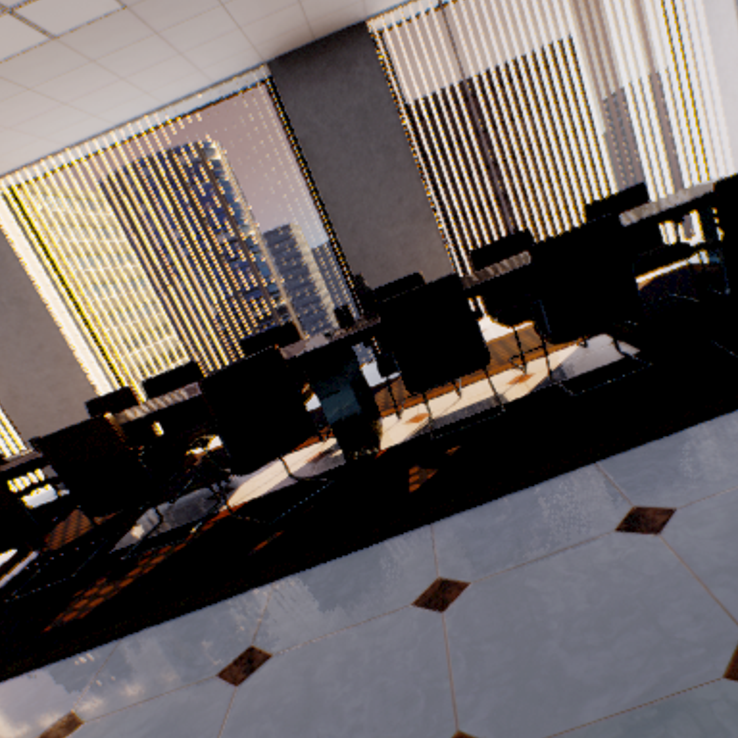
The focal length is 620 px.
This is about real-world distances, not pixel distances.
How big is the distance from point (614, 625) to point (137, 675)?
186cm

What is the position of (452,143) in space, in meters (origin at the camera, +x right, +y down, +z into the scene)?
(8.22, -20.55, 60.31)

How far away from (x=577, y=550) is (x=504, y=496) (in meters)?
0.62

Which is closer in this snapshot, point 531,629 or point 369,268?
point 531,629

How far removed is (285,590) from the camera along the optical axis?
2563mm

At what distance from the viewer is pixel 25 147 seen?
6061 mm

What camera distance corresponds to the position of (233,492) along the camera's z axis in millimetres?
4323

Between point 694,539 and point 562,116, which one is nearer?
point 694,539

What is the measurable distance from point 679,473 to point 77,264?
81640 millimetres

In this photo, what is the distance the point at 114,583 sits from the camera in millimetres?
3493

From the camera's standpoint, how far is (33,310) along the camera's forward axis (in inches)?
268

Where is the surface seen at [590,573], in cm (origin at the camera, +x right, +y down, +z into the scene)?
(70, 65, 181)

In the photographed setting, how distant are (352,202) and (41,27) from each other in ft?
9.47

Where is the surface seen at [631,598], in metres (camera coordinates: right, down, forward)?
(0.75, 0.66, 1.62)

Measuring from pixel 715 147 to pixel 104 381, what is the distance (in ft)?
23.0

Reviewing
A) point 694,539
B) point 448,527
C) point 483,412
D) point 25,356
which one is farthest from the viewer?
point 25,356

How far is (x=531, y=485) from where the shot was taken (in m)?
2.55

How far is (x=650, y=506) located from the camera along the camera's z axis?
203 centimetres

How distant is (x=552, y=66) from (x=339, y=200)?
199 ft

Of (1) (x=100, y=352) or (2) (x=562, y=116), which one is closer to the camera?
(1) (x=100, y=352)

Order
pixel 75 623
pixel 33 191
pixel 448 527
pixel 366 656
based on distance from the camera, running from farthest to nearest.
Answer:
1. pixel 33 191
2. pixel 75 623
3. pixel 448 527
4. pixel 366 656

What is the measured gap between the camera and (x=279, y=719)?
1.76 metres

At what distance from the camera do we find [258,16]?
5.20 m
